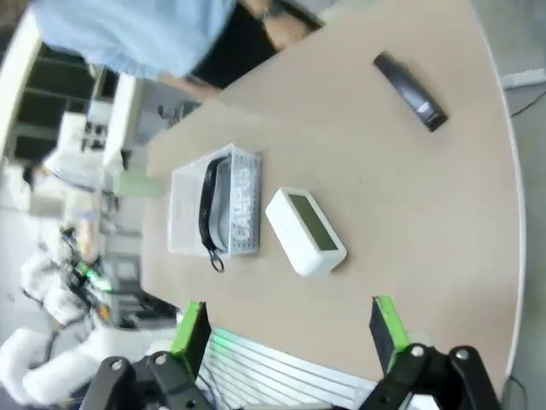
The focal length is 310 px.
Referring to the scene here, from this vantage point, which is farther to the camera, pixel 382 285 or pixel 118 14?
pixel 118 14

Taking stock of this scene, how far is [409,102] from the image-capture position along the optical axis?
0.342 m

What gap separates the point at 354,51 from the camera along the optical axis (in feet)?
1.512

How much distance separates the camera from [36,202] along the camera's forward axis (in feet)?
15.005

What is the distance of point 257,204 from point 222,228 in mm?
84

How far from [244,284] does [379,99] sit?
43.8 cm

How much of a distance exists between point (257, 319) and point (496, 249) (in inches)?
17.81

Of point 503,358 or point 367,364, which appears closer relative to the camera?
point 503,358

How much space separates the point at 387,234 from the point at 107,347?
836mm

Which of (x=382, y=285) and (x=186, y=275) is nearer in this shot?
(x=382, y=285)

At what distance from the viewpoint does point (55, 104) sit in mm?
4641

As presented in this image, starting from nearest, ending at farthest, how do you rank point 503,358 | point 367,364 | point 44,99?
point 503,358, point 367,364, point 44,99

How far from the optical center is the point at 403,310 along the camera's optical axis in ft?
1.221

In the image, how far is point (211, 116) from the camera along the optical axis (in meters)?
0.808

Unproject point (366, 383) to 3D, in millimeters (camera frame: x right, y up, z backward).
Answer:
(186, -344, -532)

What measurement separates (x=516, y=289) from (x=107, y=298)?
248.0cm

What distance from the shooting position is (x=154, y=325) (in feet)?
7.918

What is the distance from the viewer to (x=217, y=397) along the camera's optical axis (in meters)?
0.902

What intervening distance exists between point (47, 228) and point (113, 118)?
4.254 m

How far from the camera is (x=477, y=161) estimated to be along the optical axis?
0.311 metres

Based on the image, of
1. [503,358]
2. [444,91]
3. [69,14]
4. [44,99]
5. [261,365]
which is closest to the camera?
[503,358]

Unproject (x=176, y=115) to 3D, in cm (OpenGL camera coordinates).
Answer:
(-74.1, 72.4, -218.6)

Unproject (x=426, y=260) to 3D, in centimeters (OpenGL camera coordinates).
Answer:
(19.4, -6.2, -35.5)
